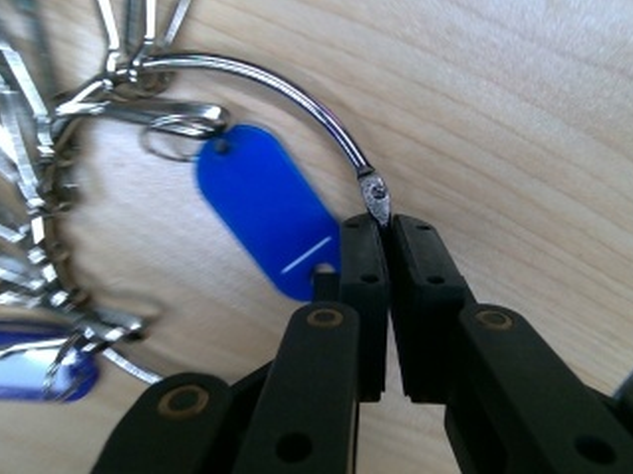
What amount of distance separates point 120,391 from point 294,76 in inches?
3.97

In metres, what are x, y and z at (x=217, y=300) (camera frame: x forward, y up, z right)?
(0.117, -0.017, -0.026)

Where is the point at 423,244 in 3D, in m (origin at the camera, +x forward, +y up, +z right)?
(0.083, -0.002, 0.021)

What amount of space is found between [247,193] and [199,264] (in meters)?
0.024

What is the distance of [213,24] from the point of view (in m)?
0.093

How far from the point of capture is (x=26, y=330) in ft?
0.384

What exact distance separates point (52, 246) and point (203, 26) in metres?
0.064

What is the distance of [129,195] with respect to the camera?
0.352 ft

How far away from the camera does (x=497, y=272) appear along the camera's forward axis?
0.112 metres

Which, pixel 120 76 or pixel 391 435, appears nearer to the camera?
pixel 120 76

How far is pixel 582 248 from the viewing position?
109 mm

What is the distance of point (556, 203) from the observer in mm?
105

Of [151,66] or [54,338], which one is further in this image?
[54,338]

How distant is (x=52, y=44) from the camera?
3.76 inches

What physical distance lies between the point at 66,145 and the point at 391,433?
11.8cm

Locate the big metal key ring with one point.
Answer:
(266, 82)

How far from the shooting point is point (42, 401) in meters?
0.122

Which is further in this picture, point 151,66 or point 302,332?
point 151,66
